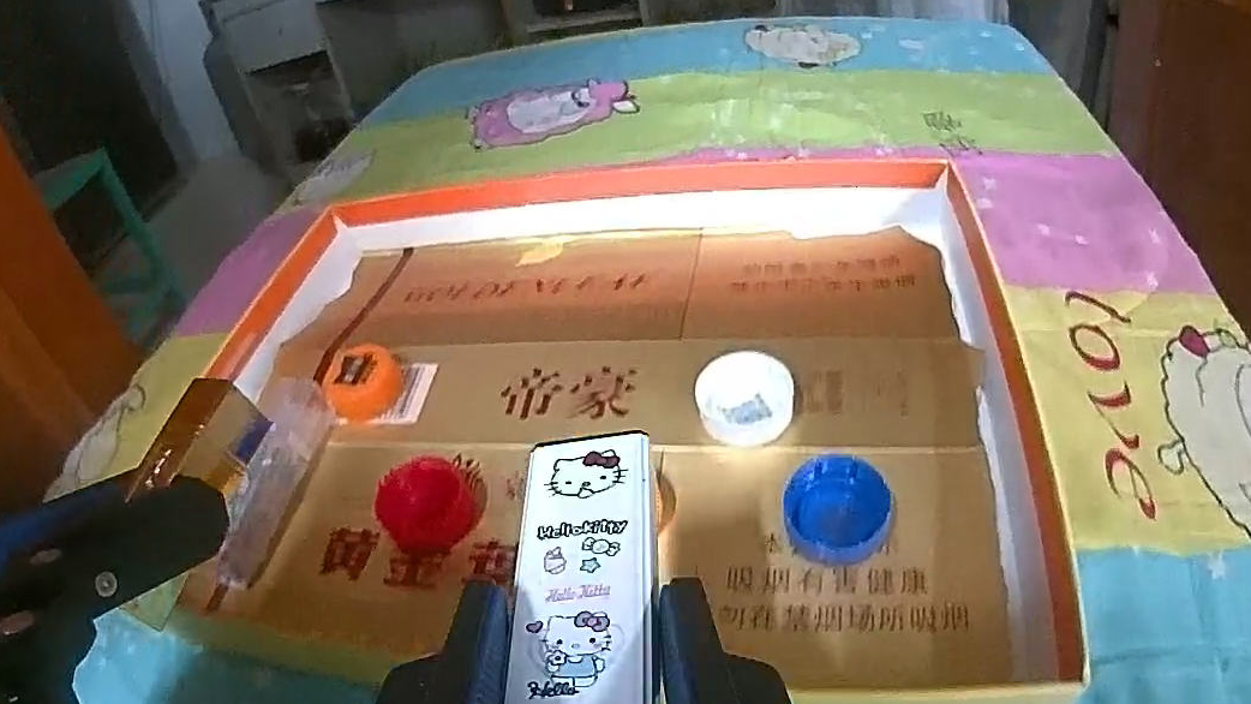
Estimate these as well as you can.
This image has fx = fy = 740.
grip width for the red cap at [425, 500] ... 31 mm
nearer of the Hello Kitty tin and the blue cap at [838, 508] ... the Hello Kitty tin
